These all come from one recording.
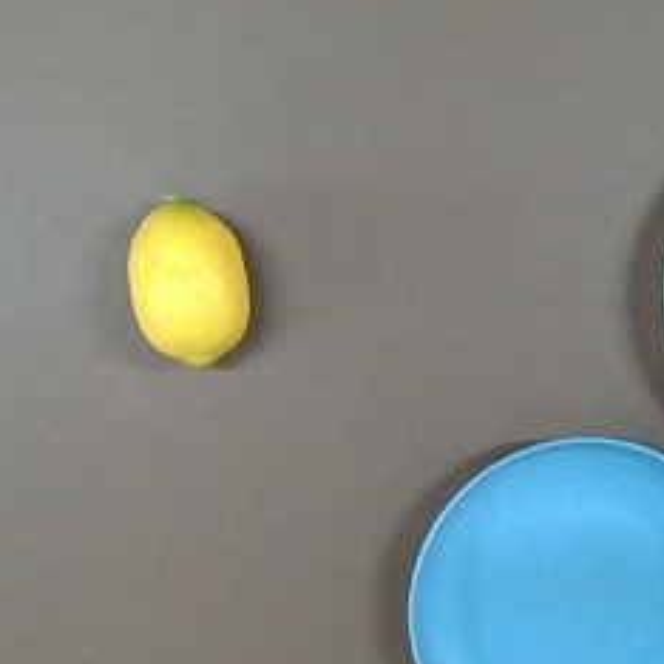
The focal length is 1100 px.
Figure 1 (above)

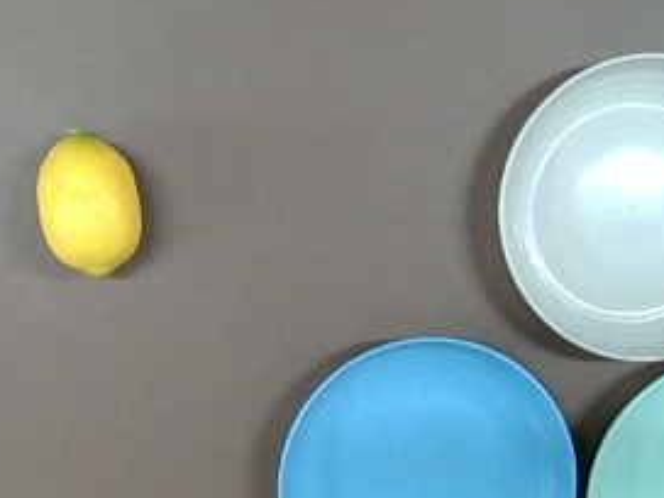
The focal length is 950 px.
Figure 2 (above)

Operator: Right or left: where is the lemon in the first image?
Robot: left
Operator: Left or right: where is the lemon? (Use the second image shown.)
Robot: left
